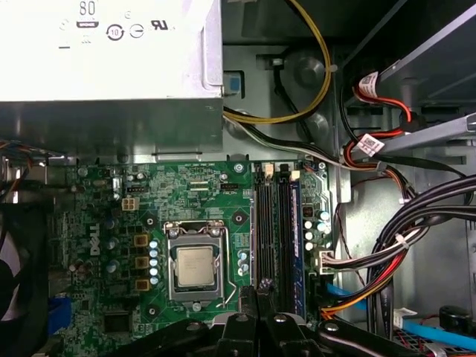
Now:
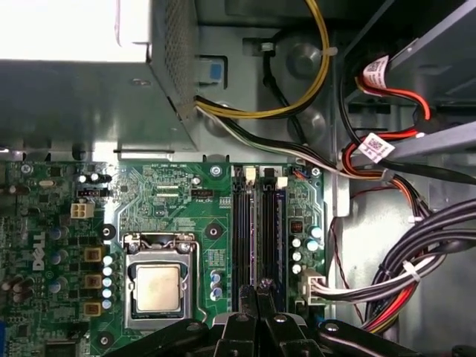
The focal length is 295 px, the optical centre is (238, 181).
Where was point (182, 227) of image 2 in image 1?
[212, 215]
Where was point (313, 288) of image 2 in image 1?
[324, 261]
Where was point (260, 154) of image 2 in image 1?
[275, 152]
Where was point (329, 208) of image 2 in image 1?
[334, 196]
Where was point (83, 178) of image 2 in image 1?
[131, 177]
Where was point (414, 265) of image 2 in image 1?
[404, 236]
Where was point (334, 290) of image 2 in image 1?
[340, 260]
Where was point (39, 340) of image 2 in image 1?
[99, 312]
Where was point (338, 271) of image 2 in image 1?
[343, 247]
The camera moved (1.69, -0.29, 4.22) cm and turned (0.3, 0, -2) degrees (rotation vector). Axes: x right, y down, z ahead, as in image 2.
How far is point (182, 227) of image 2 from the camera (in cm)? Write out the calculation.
Same point in image 1: (212, 215)
Lens distortion: small
With the camera's turn undone = (212, 215) rotated by (-0.3, 0, 2) degrees = (211, 216)
Disparity in x = 211 - 182 = 29 px
Pixels from centre = 211 - 238 = -27 px
Depth = (focal length * move right - pixels from centre * move ahead) / disparity = (295 * 1.69 - (-27) * 4.22) / 29 = (498.55 - (-113.94)) / 29 = 612.49 / 29 = 21.1 cm
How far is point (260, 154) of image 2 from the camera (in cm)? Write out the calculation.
Same point in image 1: (275, 152)
Lens distortion: small
With the camera's turn undone = (275, 152) rotated by (-0.3, 0, 2) degrees = (276, 155)
Disparity in x = 276 - 260 = 16 px
Pixels from centre = 276 - 238 = 38 px
Depth = (focal length * move right - pixels from centre * move ahead) / disparity = (295 * 1.69 - 38 * 4.22) / 16 = (498.55 - 160.36) / 16 = 338.19 / 16 = 21.1 cm
